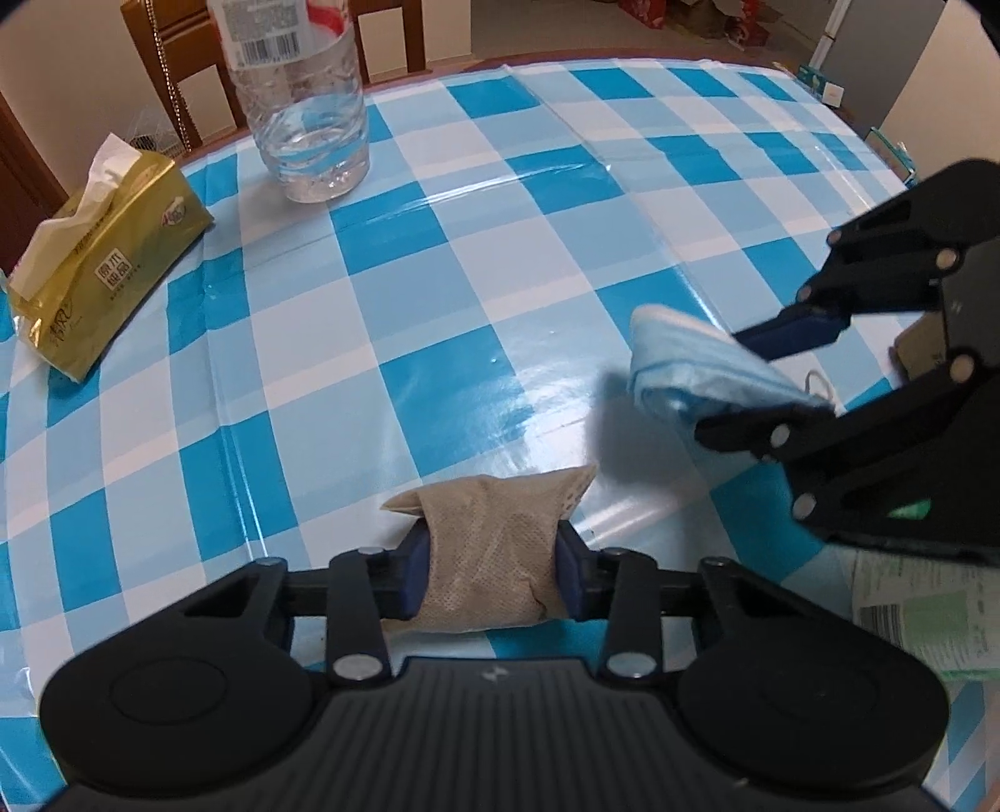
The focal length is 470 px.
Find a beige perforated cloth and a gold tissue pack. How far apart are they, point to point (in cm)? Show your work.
Beige perforated cloth: at (491, 528), depth: about 13.7 cm
Gold tissue pack: at (130, 252), depth: about 18.6 cm
Difference across the image: about 23.6 cm
Depth difference = 18.6 - 13.7 = 4.9 cm
Distance = sqrt(difference across the image^2 + depth difference^2) = sqrt(23.6^2 + 4.9^2) = 24.1 cm
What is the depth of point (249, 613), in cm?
6.8
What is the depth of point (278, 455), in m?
0.185
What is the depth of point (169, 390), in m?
0.194
